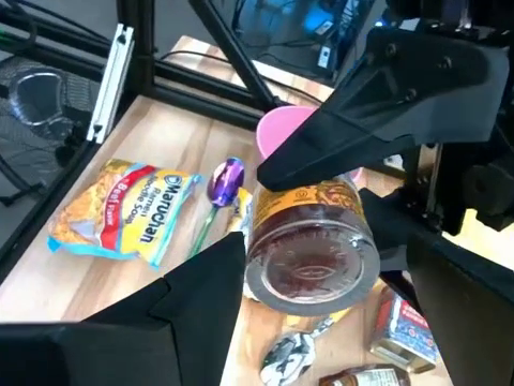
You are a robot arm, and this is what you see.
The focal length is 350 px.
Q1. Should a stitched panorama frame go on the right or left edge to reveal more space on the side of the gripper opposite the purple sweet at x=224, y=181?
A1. right

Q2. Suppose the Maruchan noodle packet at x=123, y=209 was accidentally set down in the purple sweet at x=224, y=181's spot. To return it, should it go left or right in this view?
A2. left

